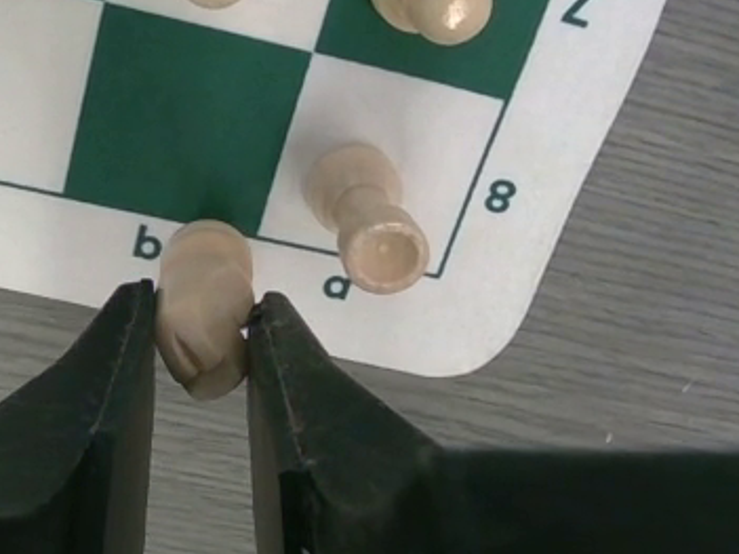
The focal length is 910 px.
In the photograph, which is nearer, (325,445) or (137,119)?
(325,445)

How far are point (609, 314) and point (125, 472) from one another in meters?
0.133

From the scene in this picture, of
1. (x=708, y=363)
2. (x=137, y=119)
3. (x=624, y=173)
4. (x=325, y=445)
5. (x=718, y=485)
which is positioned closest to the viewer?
(x=718, y=485)

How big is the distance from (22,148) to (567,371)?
4.71 inches

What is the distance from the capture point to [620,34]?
167mm

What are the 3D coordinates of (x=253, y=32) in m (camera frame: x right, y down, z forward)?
(-0.020, -0.042, 0.154)

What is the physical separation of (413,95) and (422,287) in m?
0.039

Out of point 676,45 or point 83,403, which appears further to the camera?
point 676,45

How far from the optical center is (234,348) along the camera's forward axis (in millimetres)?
135

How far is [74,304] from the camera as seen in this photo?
0.171m

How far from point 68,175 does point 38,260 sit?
0.060 feet

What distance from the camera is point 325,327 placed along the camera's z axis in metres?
0.184

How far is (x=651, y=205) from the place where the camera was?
18.6 centimetres

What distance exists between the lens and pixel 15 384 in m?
0.177

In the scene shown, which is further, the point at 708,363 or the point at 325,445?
the point at 708,363

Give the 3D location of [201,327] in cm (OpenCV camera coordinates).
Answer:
(-2.5, 0.7, 13.3)

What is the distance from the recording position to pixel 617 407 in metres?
0.208

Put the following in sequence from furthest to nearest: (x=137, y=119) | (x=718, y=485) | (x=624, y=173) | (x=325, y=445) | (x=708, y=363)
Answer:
(x=708, y=363) > (x=624, y=173) > (x=137, y=119) > (x=325, y=445) > (x=718, y=485)

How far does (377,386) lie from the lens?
194 mm

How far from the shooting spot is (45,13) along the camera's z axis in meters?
0.145

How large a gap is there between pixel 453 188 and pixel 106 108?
2.60 inches

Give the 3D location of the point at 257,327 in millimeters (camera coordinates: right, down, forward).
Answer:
(-15, 7, 123)
